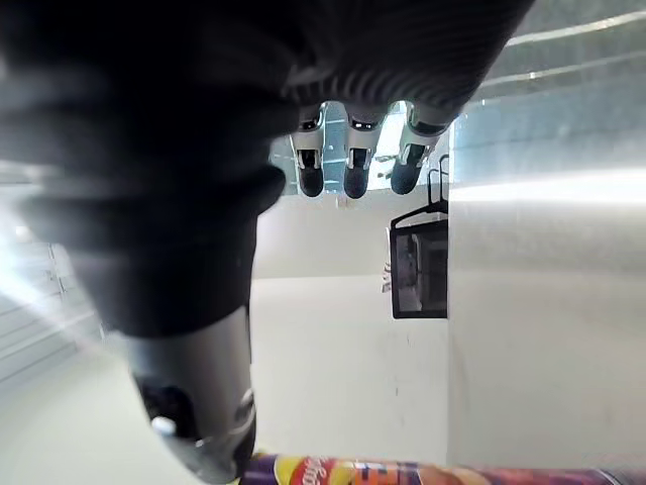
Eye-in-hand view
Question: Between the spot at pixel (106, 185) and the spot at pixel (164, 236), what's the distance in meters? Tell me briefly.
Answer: ~0.01m

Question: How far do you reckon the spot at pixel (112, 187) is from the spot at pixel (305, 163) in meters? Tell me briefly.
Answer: It comes to 0.15m.

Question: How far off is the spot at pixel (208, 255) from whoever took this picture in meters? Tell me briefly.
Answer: It's roughly 0.06m from the lens.

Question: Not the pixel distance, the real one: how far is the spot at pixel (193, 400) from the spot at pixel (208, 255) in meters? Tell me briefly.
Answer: Roughly 0.04m.

